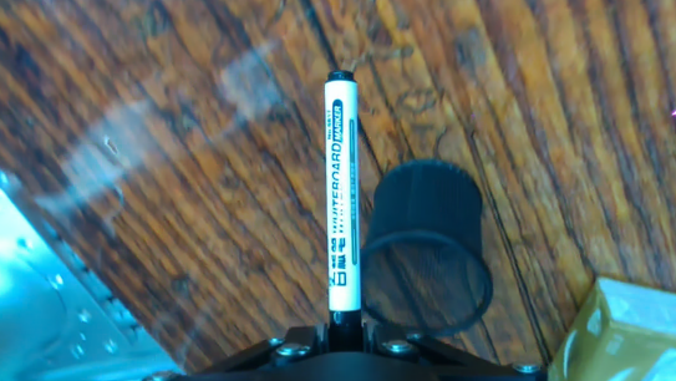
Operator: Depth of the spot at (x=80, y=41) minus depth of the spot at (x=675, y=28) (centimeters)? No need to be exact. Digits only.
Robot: 8
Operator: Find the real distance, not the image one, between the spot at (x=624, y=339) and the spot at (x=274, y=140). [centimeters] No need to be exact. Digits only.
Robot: 29
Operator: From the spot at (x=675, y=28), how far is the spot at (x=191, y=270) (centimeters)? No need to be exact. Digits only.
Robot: 42
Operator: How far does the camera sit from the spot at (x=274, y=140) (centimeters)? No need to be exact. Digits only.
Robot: 43
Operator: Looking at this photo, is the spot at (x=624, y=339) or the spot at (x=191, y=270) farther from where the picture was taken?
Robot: spot at (x=191, y=270)
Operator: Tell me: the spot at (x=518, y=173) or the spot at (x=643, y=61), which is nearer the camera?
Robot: spot at (x=643, y=61)
